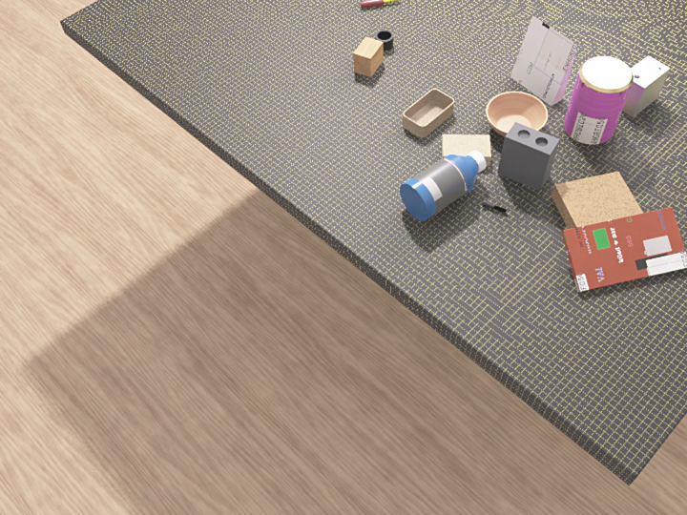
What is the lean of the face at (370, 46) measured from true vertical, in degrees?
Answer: 90
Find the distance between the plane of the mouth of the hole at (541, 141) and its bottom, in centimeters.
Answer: 0.6
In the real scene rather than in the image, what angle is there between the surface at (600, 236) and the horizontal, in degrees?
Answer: 26
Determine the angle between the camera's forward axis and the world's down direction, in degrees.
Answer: 35
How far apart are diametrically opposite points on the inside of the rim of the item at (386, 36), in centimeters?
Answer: 2.4
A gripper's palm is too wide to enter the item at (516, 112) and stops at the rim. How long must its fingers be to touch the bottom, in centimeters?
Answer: 2.8
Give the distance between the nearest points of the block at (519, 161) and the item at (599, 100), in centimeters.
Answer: 8.0
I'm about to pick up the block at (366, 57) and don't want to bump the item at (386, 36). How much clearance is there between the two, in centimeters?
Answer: 2.0
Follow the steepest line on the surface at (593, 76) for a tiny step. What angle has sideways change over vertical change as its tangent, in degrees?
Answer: 89
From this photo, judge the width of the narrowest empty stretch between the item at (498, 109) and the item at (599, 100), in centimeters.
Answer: 2.9
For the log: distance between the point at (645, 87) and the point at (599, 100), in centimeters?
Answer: 10.7
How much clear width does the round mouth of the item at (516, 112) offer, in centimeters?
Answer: 8.7
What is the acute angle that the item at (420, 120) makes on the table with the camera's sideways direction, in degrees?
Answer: 46
